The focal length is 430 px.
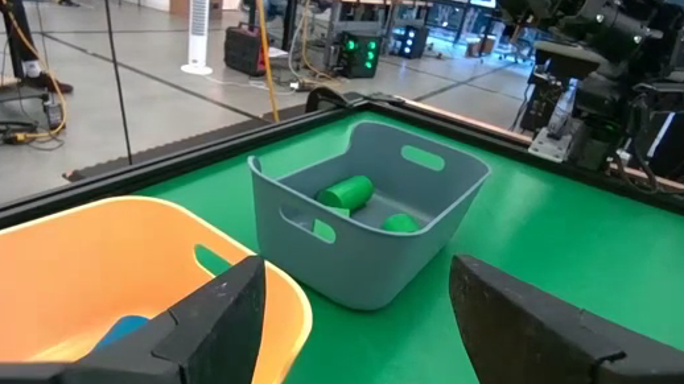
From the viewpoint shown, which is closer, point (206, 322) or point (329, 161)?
point (206, 322)

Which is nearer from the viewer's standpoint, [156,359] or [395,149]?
[156,359]

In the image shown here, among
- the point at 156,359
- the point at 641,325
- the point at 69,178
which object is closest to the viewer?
the point at 156,359

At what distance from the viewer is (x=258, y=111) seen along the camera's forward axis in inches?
135.19

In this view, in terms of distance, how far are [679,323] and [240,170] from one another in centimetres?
44.9

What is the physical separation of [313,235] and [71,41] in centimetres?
499.7

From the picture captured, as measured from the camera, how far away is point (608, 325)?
0.230 feet

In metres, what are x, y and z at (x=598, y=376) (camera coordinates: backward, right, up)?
(-0.059, 0.035, -0.025)

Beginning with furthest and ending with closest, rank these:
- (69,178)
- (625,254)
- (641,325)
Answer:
(69,178), (625,254), (641,325)

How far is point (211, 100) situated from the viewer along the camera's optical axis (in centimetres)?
346.7

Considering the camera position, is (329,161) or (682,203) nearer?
(329,161)

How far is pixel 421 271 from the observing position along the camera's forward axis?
0.39 m

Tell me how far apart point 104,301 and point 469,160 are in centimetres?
33.3

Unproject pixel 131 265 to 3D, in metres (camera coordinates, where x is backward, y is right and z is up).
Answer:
(-0.255, -0.130, -0.046)

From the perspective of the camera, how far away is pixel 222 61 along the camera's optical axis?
453.9 cm

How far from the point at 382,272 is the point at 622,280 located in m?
0.29

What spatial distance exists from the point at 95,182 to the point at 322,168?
0.21 metres

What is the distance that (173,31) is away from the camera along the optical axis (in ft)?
17.19

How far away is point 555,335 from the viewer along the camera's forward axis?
2.65 inches

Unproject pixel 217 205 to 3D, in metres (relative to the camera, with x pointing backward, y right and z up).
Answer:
(-0.418, -0.124, -0.013)

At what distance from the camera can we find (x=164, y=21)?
5434 millimetres

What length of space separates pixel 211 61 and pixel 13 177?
2833 mm

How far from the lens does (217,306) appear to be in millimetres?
74
